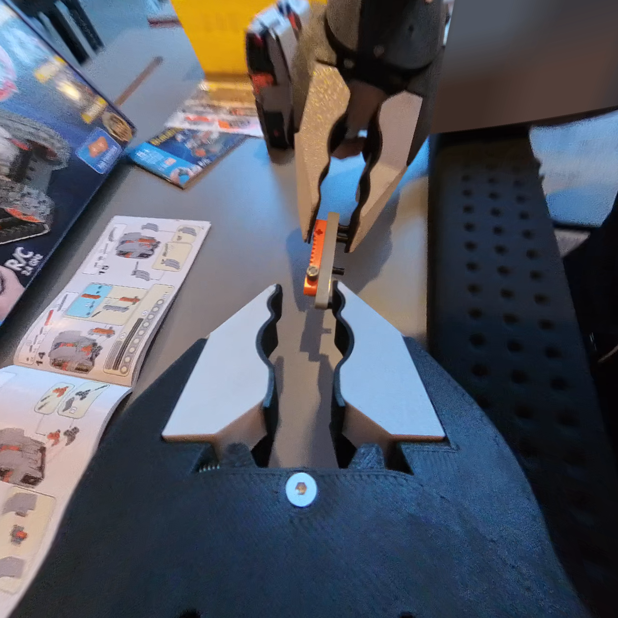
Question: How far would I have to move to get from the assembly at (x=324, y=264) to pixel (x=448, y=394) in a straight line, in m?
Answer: About 0.110 meters, straight-line.

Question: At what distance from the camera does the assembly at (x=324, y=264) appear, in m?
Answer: Looks like 0.165 meters.

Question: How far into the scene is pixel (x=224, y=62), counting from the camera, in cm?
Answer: It's 44.3 centimeters away.

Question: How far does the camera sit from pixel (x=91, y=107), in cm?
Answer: The camera is 30.6 centimeters from pixel (x=91, y=107).

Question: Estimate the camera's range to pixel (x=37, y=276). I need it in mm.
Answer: Roughly 282 millimeters from the viewpoint.

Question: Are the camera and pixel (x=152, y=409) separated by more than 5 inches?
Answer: no

